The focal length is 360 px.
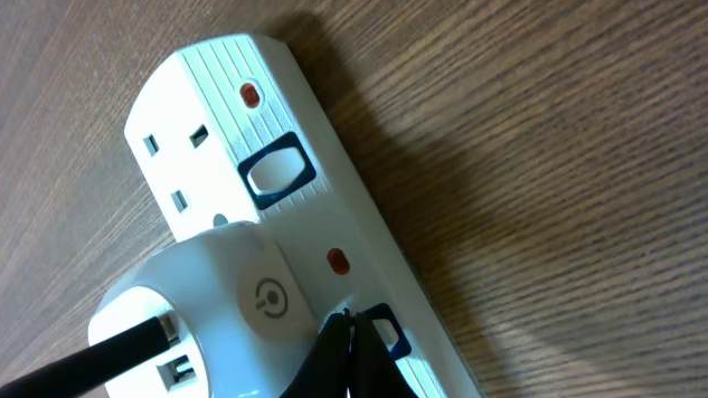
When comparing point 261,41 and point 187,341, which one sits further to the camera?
point 261,41

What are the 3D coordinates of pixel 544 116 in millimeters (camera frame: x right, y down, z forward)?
(47, -20, 89)

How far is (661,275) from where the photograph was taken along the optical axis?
8.3cm

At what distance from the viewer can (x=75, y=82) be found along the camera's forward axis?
7.31 inches

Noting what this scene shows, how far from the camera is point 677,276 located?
0.08m

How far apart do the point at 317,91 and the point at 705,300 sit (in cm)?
11.3

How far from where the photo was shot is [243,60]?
0.11m

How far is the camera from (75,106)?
19.0cm

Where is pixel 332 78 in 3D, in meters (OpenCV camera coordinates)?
(-0.007, -0.038, 0.115)

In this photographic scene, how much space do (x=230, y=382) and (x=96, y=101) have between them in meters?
0.17

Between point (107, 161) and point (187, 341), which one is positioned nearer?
point (187, 341)

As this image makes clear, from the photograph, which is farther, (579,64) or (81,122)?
(81,122)

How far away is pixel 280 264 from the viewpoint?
0.304 ft

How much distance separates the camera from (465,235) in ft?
0.34

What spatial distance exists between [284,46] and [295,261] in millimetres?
69

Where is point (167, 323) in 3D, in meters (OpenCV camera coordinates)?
(-0.040, 0.027, 0.077)

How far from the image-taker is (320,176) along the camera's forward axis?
10.1 cm

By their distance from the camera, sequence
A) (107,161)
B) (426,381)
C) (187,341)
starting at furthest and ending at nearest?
(107,161), (426,381), (187,341)

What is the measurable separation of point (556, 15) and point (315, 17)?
6.7 cm

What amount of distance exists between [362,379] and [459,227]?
0.06 meters

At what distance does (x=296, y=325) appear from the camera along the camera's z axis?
86mm

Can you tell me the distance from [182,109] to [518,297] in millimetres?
114

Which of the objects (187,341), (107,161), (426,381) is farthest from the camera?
(107,161)
